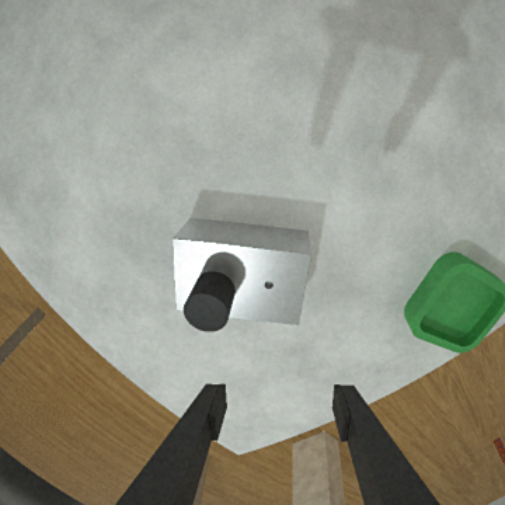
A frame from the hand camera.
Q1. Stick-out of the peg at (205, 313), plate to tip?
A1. 2.7 centimeters.

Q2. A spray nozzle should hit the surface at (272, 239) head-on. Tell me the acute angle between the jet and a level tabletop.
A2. 0°.

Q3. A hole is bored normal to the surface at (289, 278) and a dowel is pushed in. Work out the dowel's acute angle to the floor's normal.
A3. 0°.

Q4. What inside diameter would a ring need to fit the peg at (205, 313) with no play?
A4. 2.7 centimeters.

